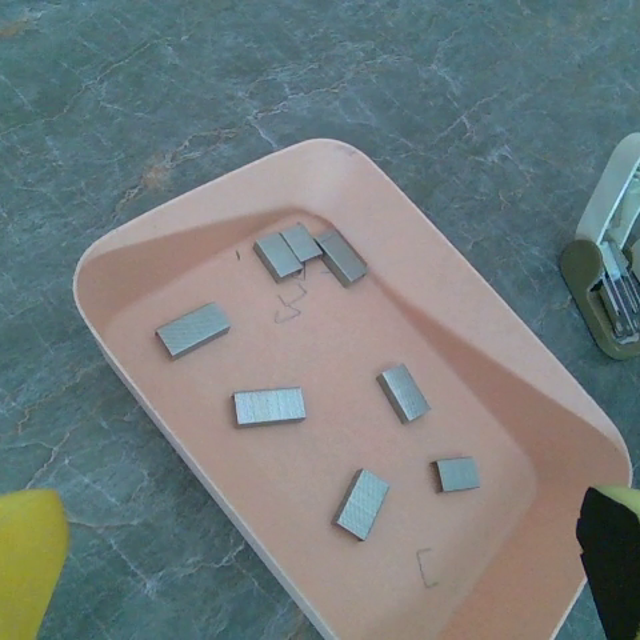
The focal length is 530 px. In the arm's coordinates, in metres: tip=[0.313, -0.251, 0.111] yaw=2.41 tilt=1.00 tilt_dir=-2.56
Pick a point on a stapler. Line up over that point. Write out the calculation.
Stapler: pixel (594, 263)
Going straight down, the gripper lands at: (217, 556)
Offset right in the picture ≈ 0.183 m
Offset up in the picture ≈ 0.142 m
Picture right, in the arm's axes = (cos(yaw), sin(yaw)) = (cos(2.41), sin(2.41)) = (-0.744, 0.668)
Picture up, in the arm's axes = (-sin(yaw), cos(yaw)) = (-0.668, -0.744)
Move = offset right × picture right + offset up × picture up = 0.183 × (-0.744, 0.668) + 0.142 × (-0.668, -0.744) = (-0.231, 0.017) m
New position = tip + move = (0.313, -0.251) + (-0.231, 0.017) = (0.082, -0.234) m
Length of the move = √((-0.231)² + 0.017²) = 0.232 m
Lined up before moving (within 0.02 m)? 0.232 ≥ 0.02, so no
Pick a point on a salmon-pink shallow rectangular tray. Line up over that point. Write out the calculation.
Salmon-pink shallow rectangular tray: pixel (478, 563)
Going straight down, the gripper lands at: (217, 556)
Offset right in the picture ≈ 0.100 m
Offset up in the picture ≈ -0.001 m
Picture right, in the arm's axes = (cos(yaw), sin(yaw)) = (cos(2.41), sin(2.41)) = (-0.744, 0.668)
Picture up, in the arm's axes = (-sin(yaw), cos(yaw)) = (-0.668, -0.744)
Move = offset right × picture right + offset up × picture up = 0.100 × (-0.744, 0.668) + (-0.001) × (-0.668, -0.744) = (-0.074, 0.068) m
New position = tip + move = (0.313, -0.251) + (-0.074, 0.068) = (0.239, -0.183) m
Length of the move = √((-0.074)² + 0.068²) = 0.100 m
Lined up before moving (within 0.02 m)? 0.100 ≥ 0.02, so no
